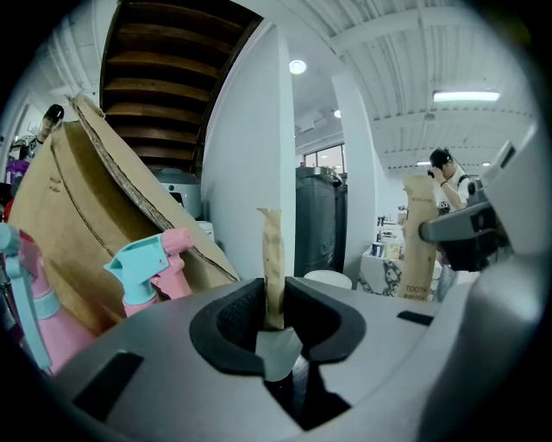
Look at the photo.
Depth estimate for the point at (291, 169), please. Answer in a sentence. The depth is 55.7 cm.
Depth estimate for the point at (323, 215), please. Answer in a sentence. The depth is 83.2 cm.
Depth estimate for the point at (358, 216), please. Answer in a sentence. The depth is 101.8 cm.
